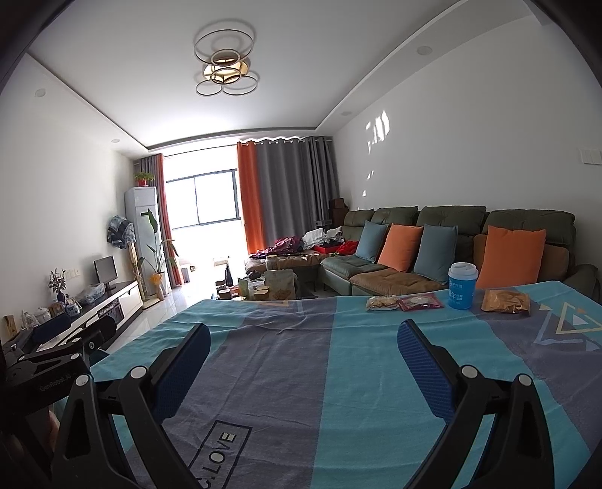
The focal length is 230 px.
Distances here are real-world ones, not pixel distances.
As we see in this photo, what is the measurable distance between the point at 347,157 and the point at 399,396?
3.823 metres

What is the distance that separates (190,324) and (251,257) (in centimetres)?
263.7

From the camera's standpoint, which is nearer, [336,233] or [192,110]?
[192,110]

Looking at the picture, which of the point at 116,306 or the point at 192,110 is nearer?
the point at 116,306

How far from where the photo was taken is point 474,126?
3.934 ft

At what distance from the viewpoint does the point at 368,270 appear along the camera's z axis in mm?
1878

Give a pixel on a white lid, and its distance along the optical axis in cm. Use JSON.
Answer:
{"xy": [462, 269], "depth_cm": 33.8}

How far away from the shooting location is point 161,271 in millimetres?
3090

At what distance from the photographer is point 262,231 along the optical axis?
12.529ft

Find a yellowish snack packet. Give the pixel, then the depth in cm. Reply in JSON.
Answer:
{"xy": [382, 303], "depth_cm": 41.0}

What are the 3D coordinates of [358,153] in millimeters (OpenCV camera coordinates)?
(814, -1598, 3132)

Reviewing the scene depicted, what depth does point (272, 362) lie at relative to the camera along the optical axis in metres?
0.286

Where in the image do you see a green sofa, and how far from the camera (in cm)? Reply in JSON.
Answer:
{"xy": [453, 216], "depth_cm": 148.9}

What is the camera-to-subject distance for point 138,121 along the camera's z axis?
1.961 meters

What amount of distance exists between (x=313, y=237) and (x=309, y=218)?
90.6 cm

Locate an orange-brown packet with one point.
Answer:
(505, 301)

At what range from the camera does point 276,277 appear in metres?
1.271

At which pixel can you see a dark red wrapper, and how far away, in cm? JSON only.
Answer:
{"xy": [420, 302], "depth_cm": 39.2}

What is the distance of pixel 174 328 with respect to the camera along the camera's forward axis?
0.389 metres

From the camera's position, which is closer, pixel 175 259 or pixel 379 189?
pixel 379 189

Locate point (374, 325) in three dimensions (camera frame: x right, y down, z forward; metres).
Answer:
(0.114, 0.106, 0.353)

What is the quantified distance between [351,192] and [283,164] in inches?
49.60
